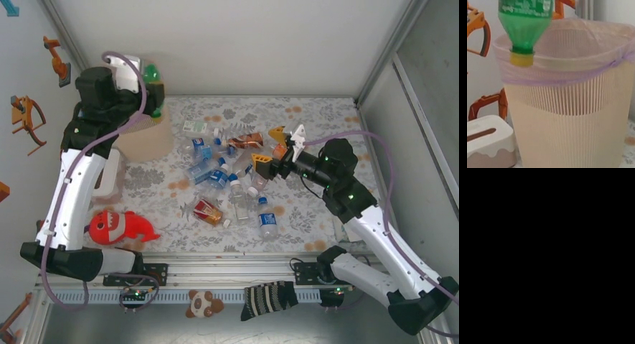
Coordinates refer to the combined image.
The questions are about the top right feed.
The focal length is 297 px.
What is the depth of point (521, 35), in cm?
34.9
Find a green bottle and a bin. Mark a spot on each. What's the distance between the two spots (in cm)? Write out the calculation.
Green bottle: at (527, 8), depth ~ 32.7 cm
Bin: at (574, 127), depth ~ 51.8 cm
Offset across the image ~ 15.1 cm
Depth offset = 51.8 - 32.7 = 19.1 cm
Straight-line distance = sqrt(offset across the image**2 + depth offset**2) = sqrt(15.1**2 + 19.1**2) = 24.3 cm
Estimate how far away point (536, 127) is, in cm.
53.3
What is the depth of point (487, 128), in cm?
69.7
